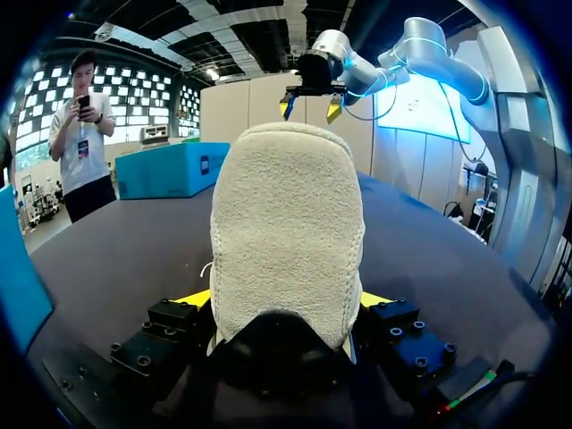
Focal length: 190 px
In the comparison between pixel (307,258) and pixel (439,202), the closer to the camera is pixel (307,258).
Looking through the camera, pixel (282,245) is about 7.3 cm away.
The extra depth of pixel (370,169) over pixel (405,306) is 196.0 cm.
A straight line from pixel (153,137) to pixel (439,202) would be 484.8 cm long.
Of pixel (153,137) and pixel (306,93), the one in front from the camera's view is pixel (306,93).
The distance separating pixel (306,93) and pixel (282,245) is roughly 40.2 cm.
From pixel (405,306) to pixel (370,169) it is 227.5 cm.
